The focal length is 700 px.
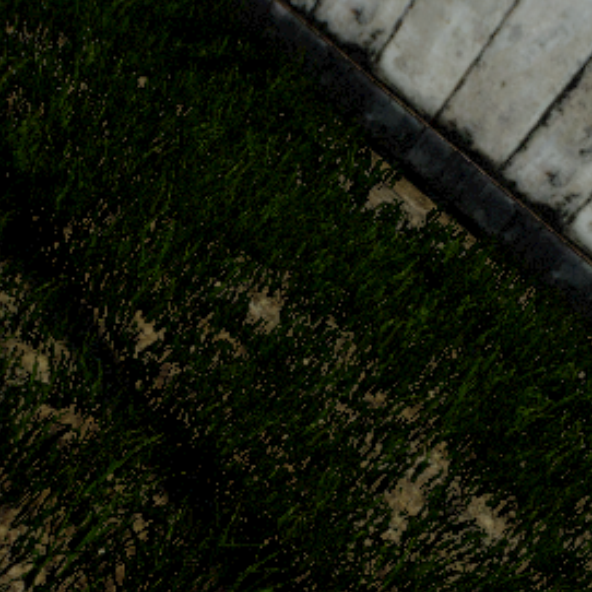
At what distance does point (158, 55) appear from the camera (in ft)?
28.4

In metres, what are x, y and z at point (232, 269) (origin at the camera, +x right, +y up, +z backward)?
(-0.50, 0.19, -5.89)

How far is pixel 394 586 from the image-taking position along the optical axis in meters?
4.39

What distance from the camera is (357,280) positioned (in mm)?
7012

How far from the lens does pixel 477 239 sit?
10.4 metres

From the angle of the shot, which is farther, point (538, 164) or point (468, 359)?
point (538, 164)

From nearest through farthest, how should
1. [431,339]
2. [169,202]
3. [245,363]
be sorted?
[245,363], [169,202], [431,339]

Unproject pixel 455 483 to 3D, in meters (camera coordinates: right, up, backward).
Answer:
(1.34, -1.58, -5.61)

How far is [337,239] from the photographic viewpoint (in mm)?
7296

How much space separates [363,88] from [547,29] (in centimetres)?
270

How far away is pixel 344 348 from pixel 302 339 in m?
0.44

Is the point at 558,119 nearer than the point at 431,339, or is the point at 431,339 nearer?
the point at 431,339

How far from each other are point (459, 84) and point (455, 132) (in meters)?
0.65

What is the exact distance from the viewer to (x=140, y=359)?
452 centimetres

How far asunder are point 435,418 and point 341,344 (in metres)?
1.09

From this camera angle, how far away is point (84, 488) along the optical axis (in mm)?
3392

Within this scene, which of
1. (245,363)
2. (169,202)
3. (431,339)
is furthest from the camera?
(431,339)

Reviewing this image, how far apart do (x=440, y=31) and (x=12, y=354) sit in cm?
824

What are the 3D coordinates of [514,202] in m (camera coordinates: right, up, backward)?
(3.23, 1.33, -10.25)

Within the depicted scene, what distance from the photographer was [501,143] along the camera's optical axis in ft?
33.4

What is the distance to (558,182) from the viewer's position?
32.6 ft

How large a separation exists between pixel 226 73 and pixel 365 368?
5178mm
